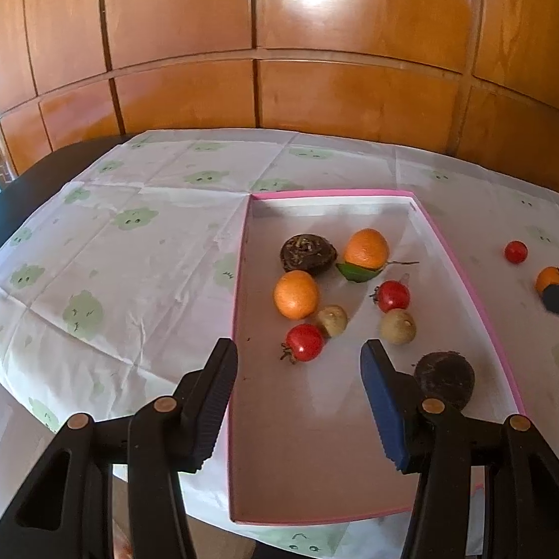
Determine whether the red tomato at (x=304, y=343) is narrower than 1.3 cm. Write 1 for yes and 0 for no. 0
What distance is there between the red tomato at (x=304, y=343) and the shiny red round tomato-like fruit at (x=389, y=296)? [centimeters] 8.0
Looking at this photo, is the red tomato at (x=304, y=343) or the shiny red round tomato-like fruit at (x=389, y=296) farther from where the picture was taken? shiny red round tomato-like fruit
